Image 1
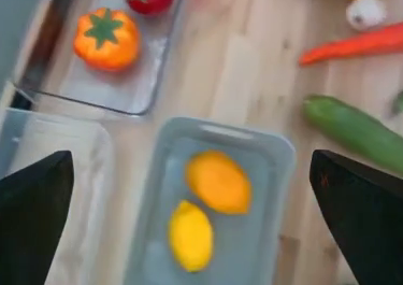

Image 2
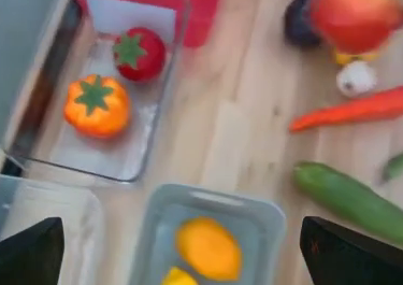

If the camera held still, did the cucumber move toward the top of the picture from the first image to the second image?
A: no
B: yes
A
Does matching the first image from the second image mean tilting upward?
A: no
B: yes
A
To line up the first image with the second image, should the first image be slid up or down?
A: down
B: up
A
